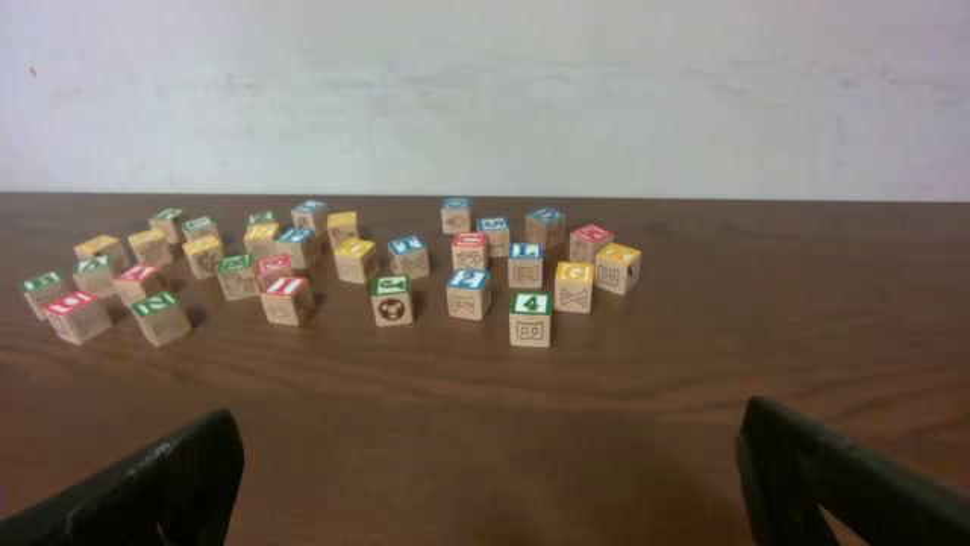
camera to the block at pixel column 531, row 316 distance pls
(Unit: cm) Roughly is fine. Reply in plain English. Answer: It's about 36 cm away.
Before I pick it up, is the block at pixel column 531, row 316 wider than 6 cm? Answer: Nope.
